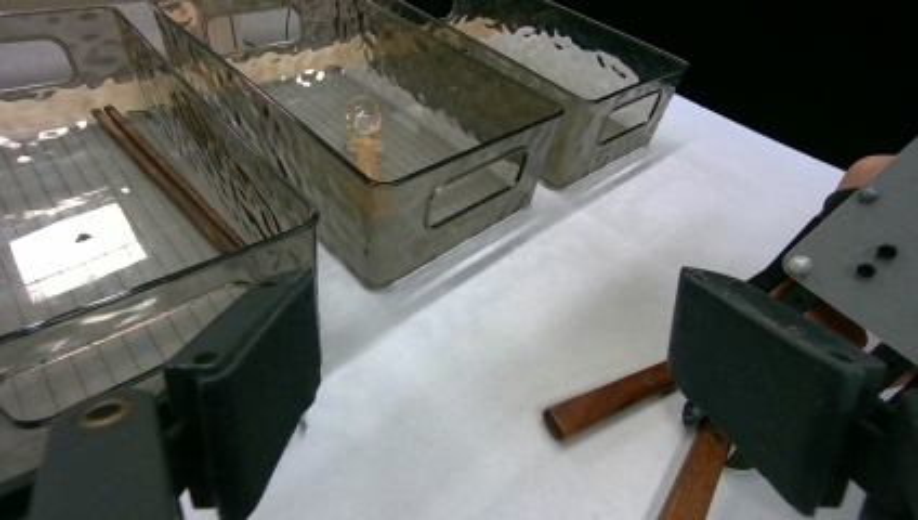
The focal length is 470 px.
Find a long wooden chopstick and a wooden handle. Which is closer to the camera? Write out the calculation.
Long wooden chopstick: at (221, 235), depth ≈ 27.5 cm
Wooden handle: at (702, 482), depth ≈ 20.7 cm
Comparison: 20.7 < 27.5
Closer to the camera: wooden handle
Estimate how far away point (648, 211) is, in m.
0.370
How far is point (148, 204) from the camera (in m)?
0.288
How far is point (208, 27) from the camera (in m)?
0.358
